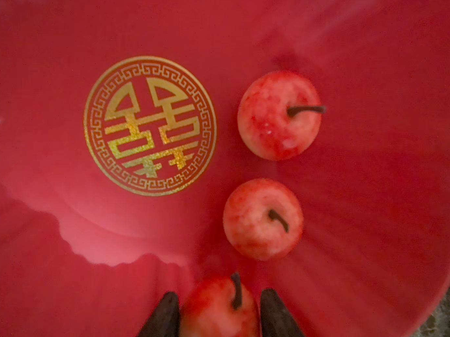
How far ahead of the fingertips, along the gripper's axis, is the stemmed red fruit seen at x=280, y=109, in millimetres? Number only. 24
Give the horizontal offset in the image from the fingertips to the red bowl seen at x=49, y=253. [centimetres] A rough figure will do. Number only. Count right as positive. -8
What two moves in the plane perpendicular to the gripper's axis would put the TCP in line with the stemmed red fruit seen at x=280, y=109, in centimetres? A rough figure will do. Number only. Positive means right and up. (2, 7)
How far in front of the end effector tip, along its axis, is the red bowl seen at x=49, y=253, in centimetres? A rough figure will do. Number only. 1
